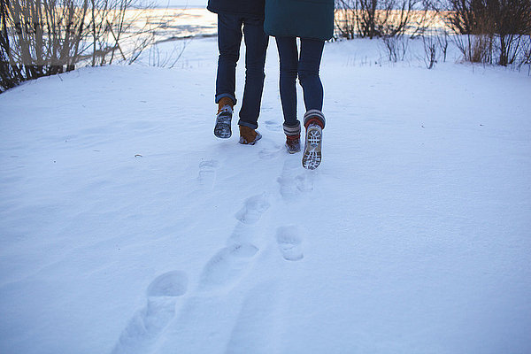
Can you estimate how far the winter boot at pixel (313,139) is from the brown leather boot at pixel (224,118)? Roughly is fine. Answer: Around 0.6m
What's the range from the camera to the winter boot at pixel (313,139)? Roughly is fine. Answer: Around 2.0m
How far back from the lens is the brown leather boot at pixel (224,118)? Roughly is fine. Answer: Around 2.3m
